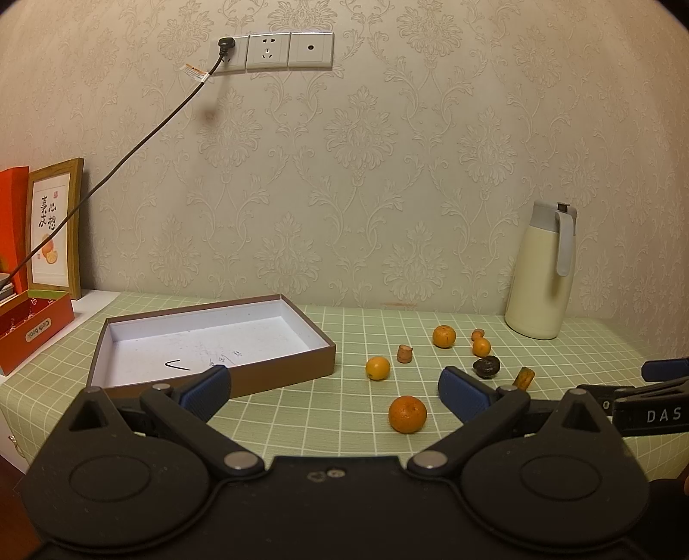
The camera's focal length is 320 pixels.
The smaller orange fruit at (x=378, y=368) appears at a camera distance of 0.42 meters.
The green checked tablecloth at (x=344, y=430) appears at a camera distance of 0.34 meters.
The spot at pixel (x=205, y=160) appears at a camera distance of 0.59 meters.
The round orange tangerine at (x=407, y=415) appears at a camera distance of 0.32 meters.
